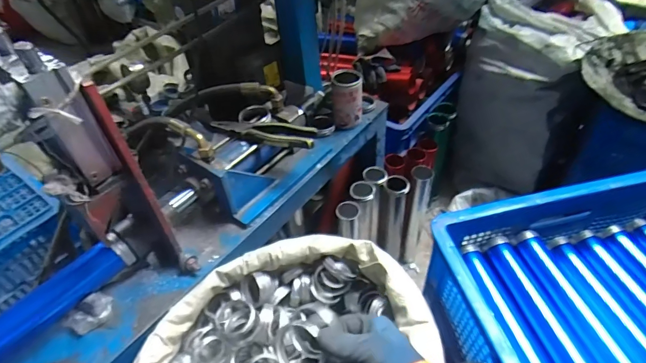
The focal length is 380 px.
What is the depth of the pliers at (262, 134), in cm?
68.4
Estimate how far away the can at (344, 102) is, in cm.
82.5
